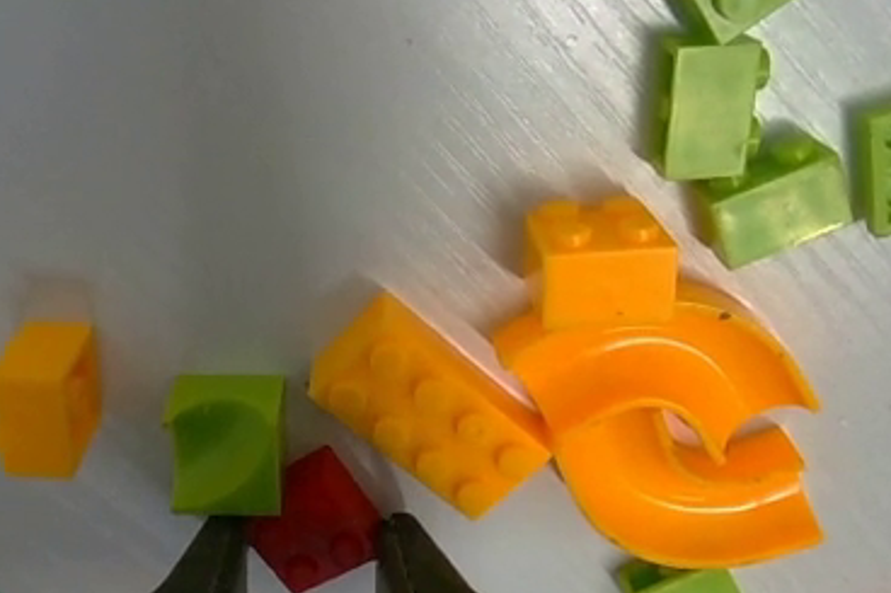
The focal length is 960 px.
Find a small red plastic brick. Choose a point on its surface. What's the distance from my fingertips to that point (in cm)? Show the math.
Where the fingertips would meet: pixel (314, 525), depth ~ 14.9 cm
Small red plastic brick: pixel (318, 543), depth ~ 14.5 cm
Ahead = object depth - fingertip depth = 14.5 - 14.9 = -0.4 cm
Right of the fingertips ~ 0.1 cm
Down from the fingertips ~ 0.2 cm
Straight-line distance = sqrt(ahead**2 + right**2 + down**2) = sqrt((-0.4)**2 + 0.1**2 + 0.2**2) = 0.5 cm
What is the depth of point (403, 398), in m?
0.129
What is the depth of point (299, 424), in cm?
14.1
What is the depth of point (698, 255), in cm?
12.6
